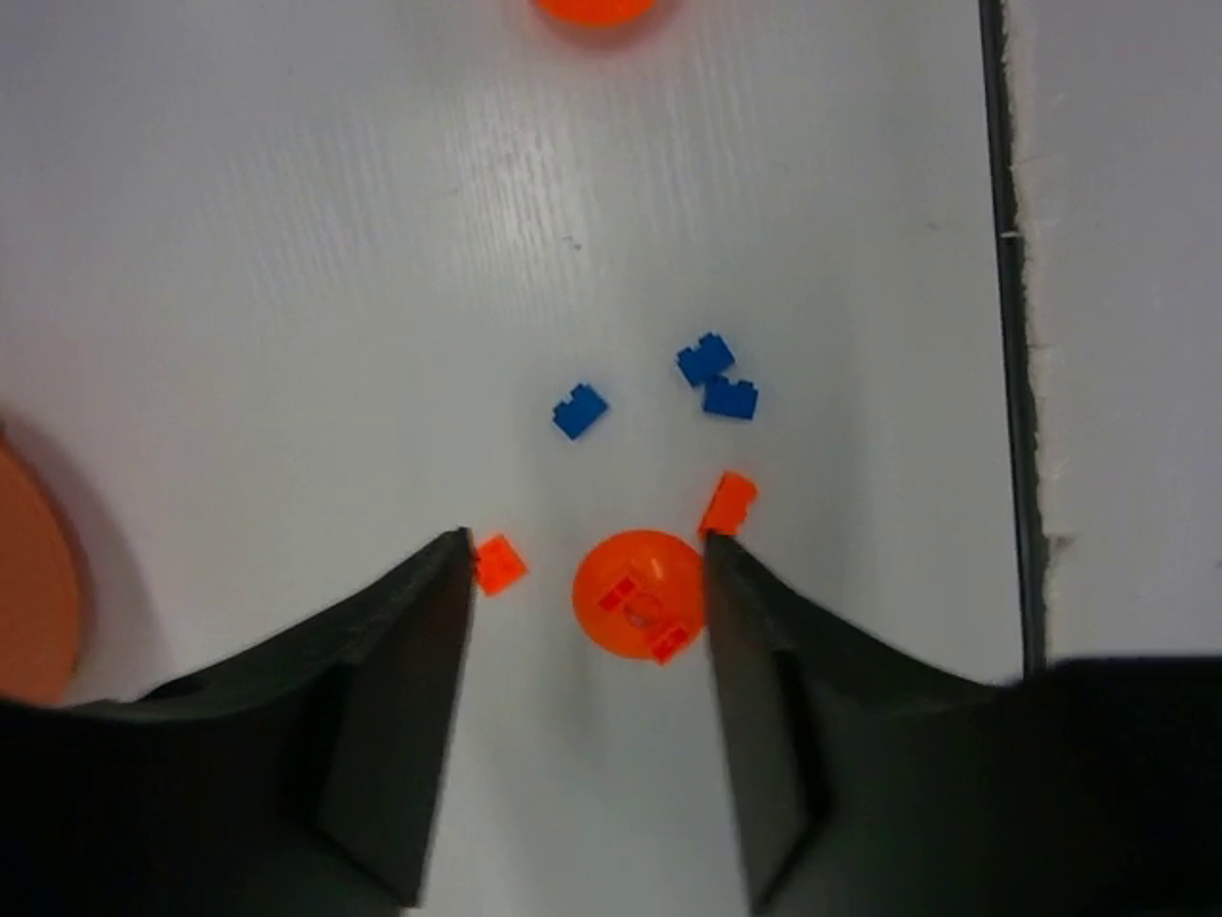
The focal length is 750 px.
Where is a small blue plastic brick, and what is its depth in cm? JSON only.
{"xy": [575, 415], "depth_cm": 23.6}
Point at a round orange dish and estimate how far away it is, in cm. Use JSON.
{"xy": [638, 591], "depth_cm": 24.5}
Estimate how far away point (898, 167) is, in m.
0.222
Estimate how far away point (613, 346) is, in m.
0.235
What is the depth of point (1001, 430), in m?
0.240
